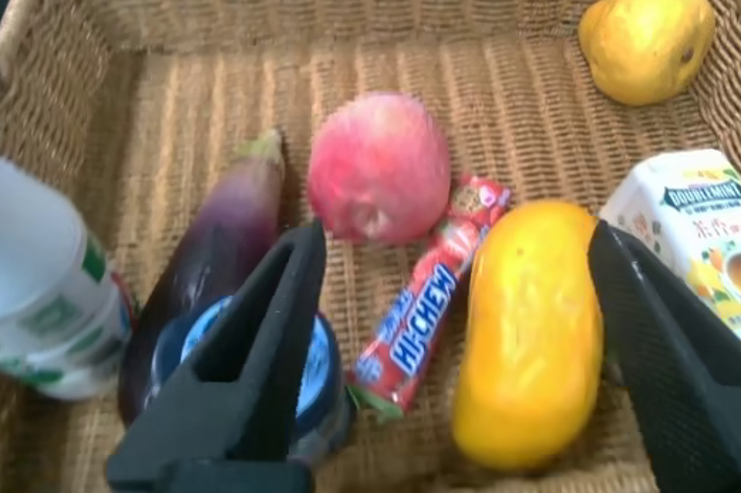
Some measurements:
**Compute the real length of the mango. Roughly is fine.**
11 cm

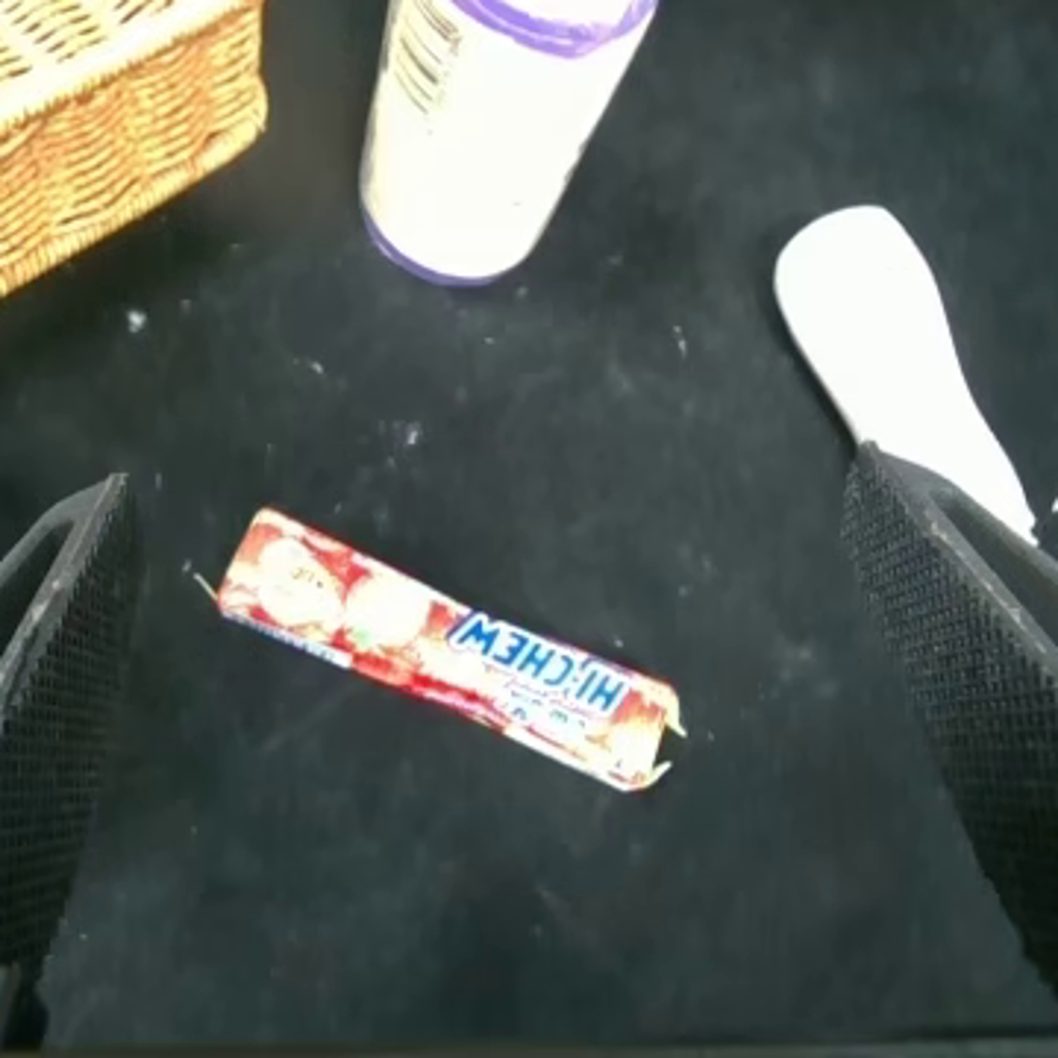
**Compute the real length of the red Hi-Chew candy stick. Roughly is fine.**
13 cm

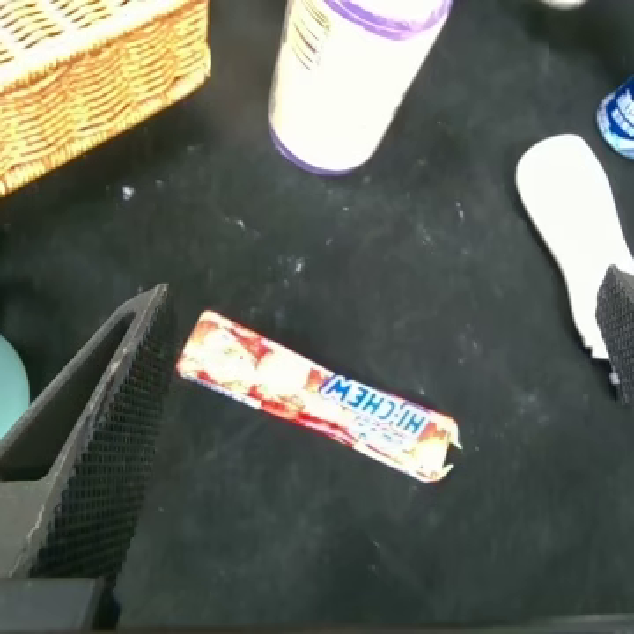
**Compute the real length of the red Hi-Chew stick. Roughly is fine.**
13 cm

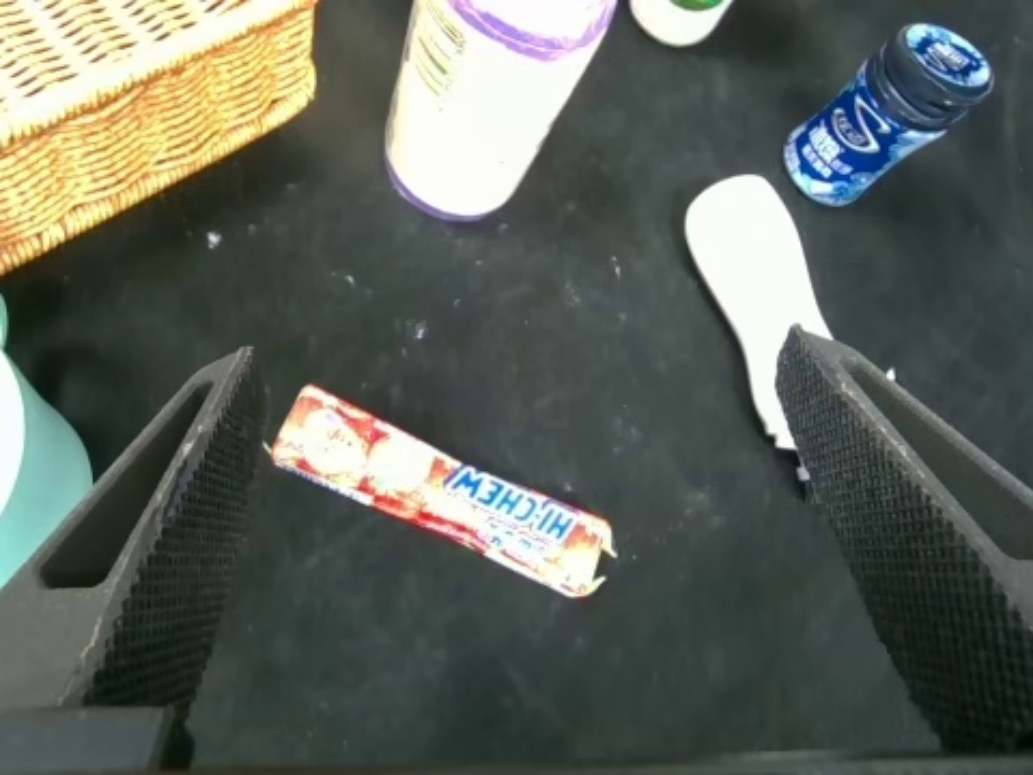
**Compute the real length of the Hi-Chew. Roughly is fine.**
13 cm

